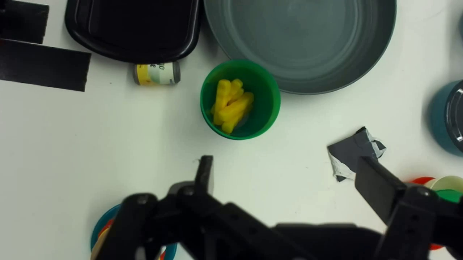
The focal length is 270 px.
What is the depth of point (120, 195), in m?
0.325
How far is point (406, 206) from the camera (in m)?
0.097
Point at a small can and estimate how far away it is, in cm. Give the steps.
Pixel: (160, 73)
Edge pixels: (133, 75), (180, 72)
Apparent size = √((180 − 133)² + (75 − 72)²) = 47 px
Actual size ≈ 5.4 cm
Depth = focal length × actual size ÷ apparent size = 270 × 5.4 ÷ 47 = 31.0 cm
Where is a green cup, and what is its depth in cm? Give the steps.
Pixel: (243, 69)
Edge pixels: (200, 100), (280, 100)
Apparent size = 280 − 200 = 80 px
Actual size ≈ 7.9 cm
Depth = focal length × actual size ÷ apparent size = 270 × 7.9 ÷ 80 = 26.7 cm
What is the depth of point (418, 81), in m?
0.381
